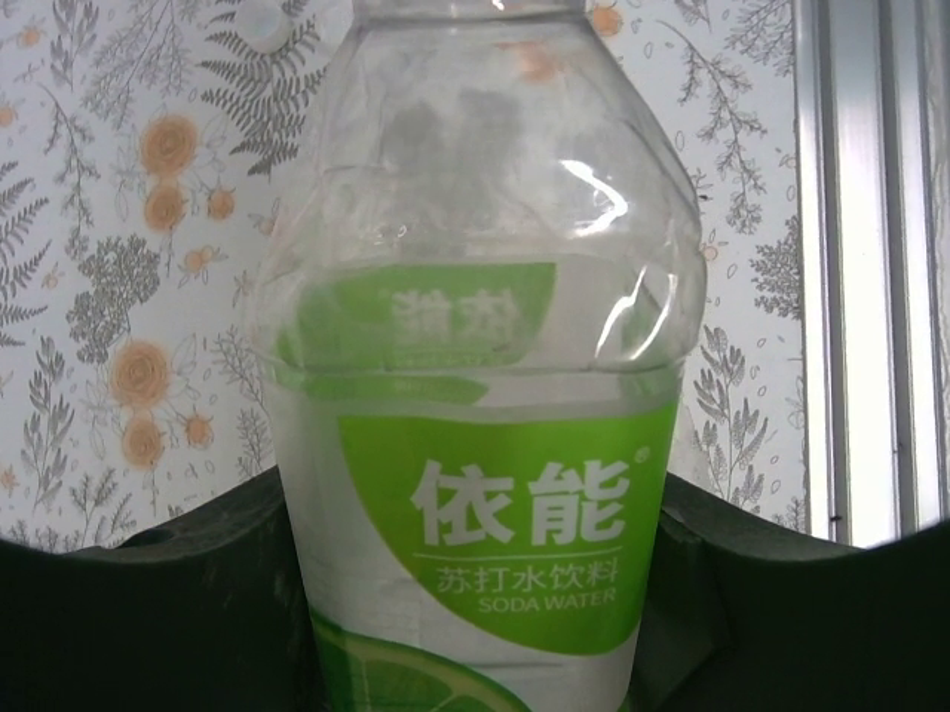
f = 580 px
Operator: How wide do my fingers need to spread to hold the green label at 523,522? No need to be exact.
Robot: about 4 centimetres
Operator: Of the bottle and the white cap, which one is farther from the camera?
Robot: the white cap
